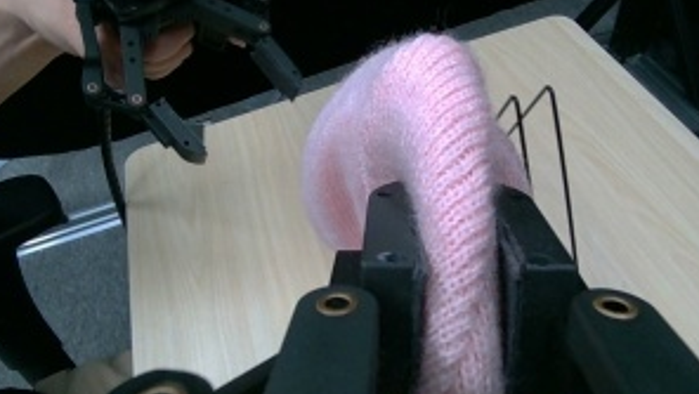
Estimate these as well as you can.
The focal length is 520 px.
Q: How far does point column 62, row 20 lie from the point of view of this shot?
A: 329 mm
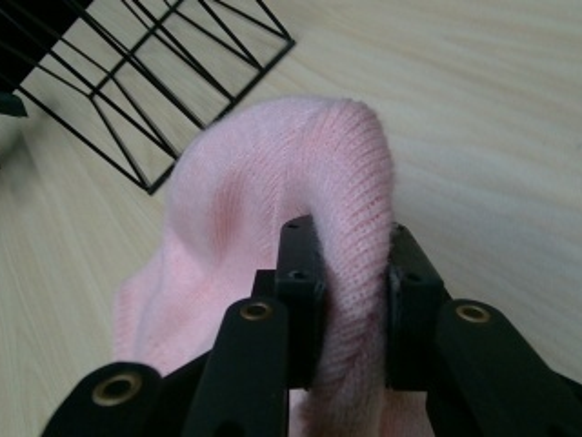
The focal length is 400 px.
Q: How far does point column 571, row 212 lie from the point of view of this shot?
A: 167 mm
